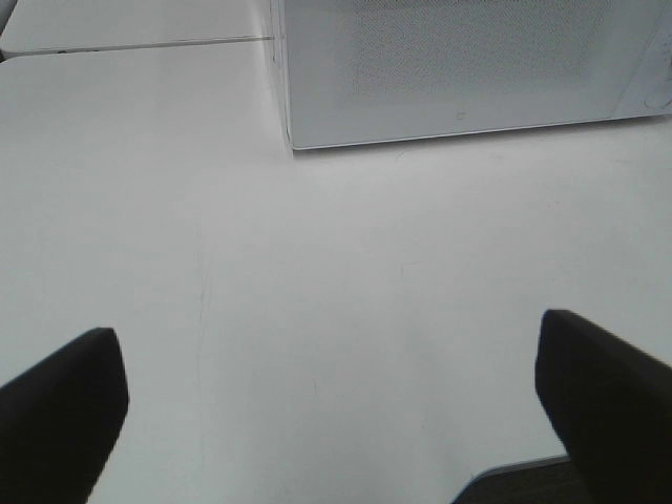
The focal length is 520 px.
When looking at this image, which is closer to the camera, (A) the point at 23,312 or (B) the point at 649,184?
(A) the point at 23,312

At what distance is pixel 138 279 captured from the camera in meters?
0.444

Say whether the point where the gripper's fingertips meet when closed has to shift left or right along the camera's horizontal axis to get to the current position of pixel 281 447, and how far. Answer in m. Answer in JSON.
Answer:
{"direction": "left", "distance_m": 0.035}

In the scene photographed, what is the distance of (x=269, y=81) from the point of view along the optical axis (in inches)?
24.98

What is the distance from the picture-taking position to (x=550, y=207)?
49.6 centimetres

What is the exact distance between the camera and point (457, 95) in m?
0.506

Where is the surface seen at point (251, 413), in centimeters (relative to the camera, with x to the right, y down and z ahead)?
(-5.8, 13.0, 36.9)

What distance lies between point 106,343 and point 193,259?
1.161 feet

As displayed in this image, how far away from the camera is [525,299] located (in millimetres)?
428

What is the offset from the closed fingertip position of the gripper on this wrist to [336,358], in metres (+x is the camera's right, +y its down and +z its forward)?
(0.002, 0.067, 0.275)

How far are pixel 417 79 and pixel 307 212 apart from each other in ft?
0.529

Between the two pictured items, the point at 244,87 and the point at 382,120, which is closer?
the point at 382,120

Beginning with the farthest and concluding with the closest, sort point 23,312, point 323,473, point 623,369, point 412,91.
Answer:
point 412,91
point 23,312
point 323,473
point 623,369

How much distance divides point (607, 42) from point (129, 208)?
477 mm

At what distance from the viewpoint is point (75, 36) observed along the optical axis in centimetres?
70.4

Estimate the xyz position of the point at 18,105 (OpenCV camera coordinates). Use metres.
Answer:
(-0.364, -0.143, 0.604)

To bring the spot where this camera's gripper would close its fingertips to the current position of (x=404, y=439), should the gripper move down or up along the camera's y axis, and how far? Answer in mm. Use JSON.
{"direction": "down", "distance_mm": 112}

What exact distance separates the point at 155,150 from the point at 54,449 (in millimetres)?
496

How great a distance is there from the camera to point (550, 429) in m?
0.362

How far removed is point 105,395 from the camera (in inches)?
4.36

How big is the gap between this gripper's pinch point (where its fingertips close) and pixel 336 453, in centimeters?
25.9

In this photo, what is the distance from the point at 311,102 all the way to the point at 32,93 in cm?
36.7

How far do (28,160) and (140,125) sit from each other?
11.6cm

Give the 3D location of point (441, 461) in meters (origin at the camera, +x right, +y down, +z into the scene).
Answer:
(0.071, 0.155, 0.348)

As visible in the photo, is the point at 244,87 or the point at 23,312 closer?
the point at 23,312

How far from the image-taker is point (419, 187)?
0.513 m

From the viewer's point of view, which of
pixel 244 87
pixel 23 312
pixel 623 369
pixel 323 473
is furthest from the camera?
pixel 244 87
